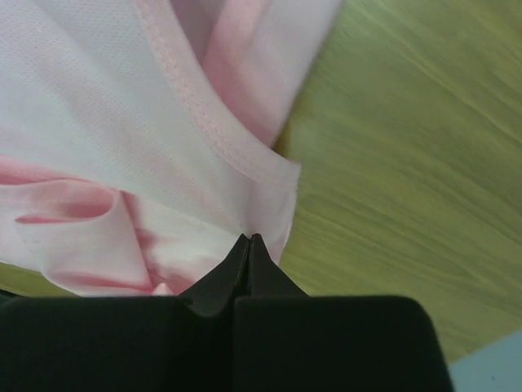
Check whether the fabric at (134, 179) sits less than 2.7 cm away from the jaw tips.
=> No
